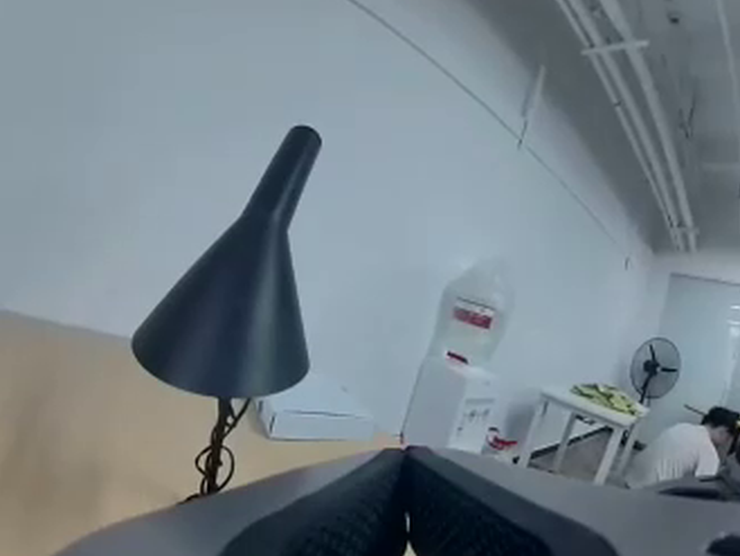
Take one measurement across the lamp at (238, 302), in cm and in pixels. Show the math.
True span ≈ 11.4 cm
Edge pixels: (191, 268), (306, 351)
Span in pixels = √((306 − 191)² + (351 − 268)²) = 142 px
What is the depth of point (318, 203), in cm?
118.3
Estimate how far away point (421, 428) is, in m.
1.499
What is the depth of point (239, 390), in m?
0.209
